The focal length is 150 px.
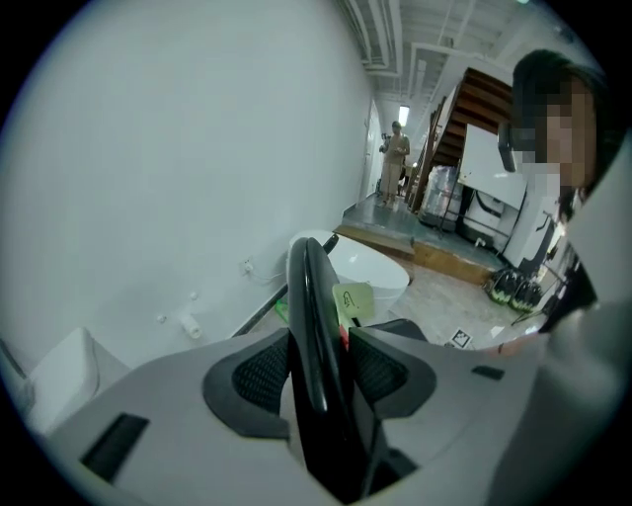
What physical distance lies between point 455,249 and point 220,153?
2527 mm

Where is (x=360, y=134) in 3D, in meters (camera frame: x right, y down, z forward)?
(0.652, -1.809, 1.844)

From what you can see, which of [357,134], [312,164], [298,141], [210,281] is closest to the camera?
[210,281]

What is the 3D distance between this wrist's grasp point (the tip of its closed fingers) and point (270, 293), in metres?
0.932

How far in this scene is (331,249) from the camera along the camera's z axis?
770 millimetres

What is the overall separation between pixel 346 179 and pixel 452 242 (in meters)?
1.827

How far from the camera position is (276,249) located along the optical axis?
88.7 cm

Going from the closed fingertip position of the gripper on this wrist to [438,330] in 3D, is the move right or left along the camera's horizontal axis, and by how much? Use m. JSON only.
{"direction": "right", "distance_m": 0.972}

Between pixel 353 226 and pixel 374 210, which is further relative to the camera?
pixel 374 210

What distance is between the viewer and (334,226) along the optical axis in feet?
6.075

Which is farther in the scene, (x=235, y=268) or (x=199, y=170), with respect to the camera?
(x=235, y=268)

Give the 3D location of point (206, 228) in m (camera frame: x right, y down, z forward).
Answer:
(-0.398, -0.093, 0.460)

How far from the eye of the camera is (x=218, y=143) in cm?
38.3

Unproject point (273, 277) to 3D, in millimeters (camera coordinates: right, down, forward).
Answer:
(-289, 146, 938)

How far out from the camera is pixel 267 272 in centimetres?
86.7

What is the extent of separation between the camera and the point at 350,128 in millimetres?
1389

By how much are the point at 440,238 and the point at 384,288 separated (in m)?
2.007

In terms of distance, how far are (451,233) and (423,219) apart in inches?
22.85

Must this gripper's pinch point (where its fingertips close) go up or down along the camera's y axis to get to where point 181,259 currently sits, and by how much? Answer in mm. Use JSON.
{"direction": "up", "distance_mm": 38}

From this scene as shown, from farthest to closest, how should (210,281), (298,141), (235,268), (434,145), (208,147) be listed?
(434,145) > (298,141) > (235,268) > (210,281) > (208,147)

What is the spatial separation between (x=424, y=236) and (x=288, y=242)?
187.1cm

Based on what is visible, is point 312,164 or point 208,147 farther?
point 312,164

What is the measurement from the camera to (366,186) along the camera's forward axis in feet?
10.542

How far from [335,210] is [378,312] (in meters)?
1.298

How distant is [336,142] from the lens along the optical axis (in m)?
1.200

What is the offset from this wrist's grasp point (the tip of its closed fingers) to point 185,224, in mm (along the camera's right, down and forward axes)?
(-434, -150, 272)

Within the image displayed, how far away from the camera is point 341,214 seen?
2.000 meters
